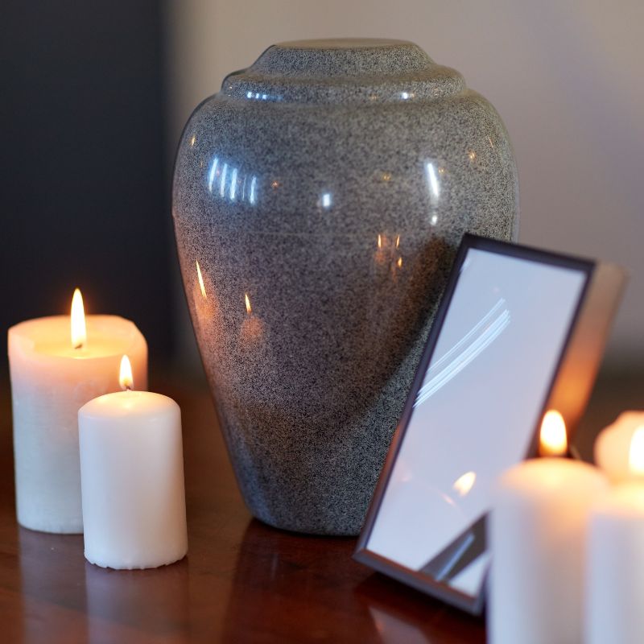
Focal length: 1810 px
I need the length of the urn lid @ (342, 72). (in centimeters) 12.1
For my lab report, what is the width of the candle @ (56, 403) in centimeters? 7.2
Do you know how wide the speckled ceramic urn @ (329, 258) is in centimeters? 17.5
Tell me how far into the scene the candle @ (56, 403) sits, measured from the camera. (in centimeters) 98.2
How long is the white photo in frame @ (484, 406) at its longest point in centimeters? 17.6
